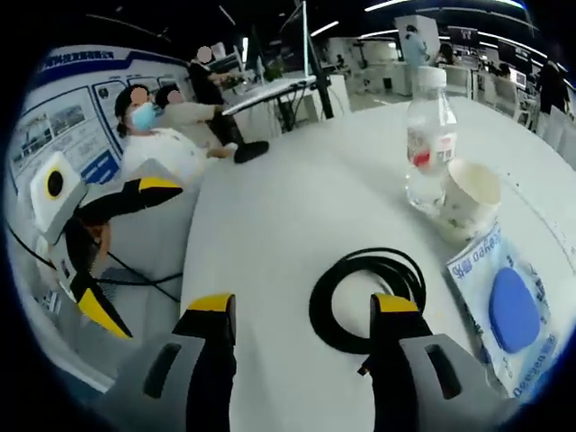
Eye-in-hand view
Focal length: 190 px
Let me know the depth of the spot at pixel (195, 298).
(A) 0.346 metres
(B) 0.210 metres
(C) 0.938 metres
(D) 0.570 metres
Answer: (B) 0.210 metres
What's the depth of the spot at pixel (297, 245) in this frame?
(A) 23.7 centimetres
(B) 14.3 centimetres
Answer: (A) 23.7 centimetres
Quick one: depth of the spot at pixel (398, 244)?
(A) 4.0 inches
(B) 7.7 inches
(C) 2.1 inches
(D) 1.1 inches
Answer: (B) 7.7 inches
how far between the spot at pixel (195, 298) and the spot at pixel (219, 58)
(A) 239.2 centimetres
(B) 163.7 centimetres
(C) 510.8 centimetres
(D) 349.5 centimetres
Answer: (C) 510.8 centimetres
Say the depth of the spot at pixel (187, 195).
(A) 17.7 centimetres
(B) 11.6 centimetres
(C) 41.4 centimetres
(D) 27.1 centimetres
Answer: (C) 41.4 centimetres
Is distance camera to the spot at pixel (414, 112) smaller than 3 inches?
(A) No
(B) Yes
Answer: (A) No
